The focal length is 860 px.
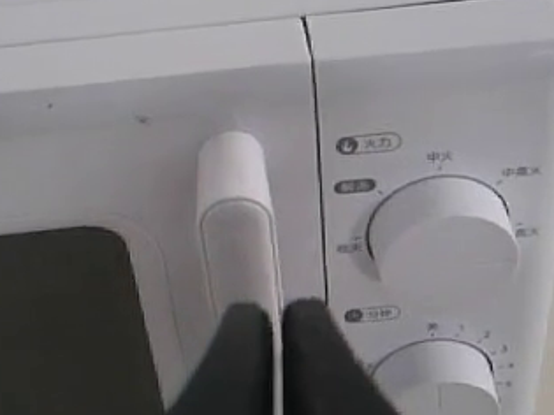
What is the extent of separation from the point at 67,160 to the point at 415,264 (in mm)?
112

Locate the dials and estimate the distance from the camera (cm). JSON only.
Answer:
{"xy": [445, 236], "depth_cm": 26.7}

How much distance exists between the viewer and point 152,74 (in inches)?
9.63

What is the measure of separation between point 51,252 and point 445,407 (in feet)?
0.493

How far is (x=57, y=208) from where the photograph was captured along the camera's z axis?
10.61 inches

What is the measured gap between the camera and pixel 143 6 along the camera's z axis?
0.903 ft

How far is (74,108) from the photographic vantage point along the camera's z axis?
0.809 ft

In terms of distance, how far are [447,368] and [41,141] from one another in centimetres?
16.1

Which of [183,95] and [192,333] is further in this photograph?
[192,333]

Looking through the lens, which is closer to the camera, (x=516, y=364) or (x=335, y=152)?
(x=335, y=152)

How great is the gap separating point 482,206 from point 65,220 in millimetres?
129

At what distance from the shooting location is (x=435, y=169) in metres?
0.266

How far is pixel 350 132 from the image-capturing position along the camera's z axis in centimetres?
25.6

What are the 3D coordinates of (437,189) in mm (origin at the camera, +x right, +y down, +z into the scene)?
(49, -6, 267)

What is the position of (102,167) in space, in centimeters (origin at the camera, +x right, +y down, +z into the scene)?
(-5.2, -1.2, 25.9)

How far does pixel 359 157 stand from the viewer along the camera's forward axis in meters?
0.262

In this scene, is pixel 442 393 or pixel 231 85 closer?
pixel 231 85

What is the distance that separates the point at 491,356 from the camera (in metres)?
0.325
